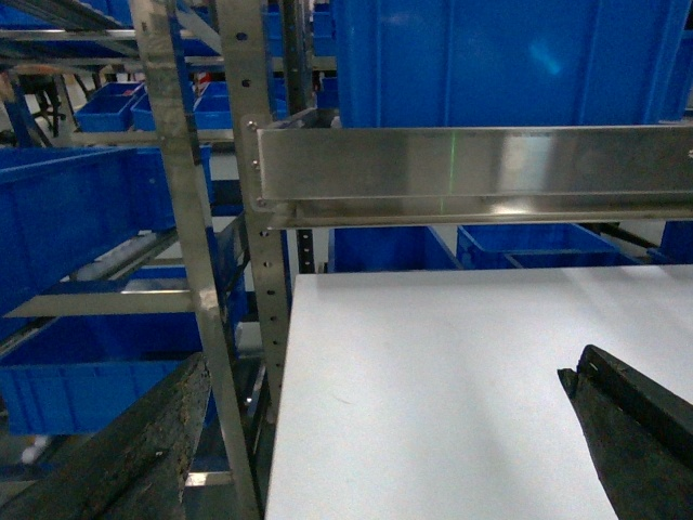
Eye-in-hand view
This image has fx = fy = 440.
depth to the steel rack located at (201, 271) - 24.2 inches
the surface at (358, 423) range from camera - 13.8 inches
the surface at (619, 351)-the surface at (455, 432) closer to camera - the surface at (455, 432)
